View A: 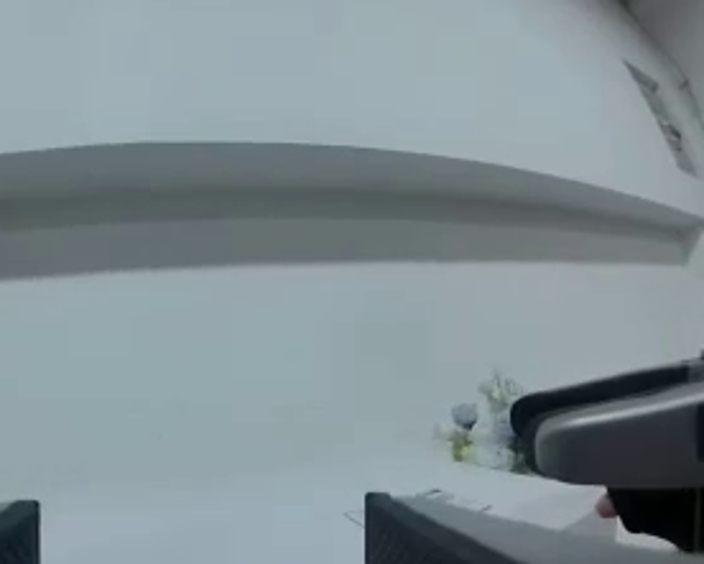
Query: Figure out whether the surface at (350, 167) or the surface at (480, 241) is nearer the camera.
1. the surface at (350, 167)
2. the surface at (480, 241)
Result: 1
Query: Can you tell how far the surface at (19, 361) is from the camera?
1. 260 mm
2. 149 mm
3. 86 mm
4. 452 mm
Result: 4
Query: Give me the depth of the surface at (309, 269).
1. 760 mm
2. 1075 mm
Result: 1
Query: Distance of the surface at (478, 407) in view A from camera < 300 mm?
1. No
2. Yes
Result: 1
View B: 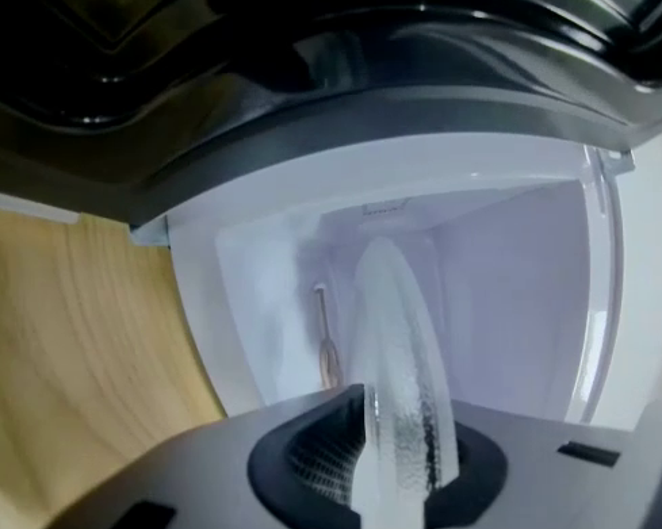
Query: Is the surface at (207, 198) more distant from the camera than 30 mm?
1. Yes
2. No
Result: 1
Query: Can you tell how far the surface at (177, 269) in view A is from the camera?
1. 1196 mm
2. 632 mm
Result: 2
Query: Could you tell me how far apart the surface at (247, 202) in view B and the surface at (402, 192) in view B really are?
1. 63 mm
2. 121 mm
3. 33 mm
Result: 1
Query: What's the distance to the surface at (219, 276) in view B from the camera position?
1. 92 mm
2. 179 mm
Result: 1
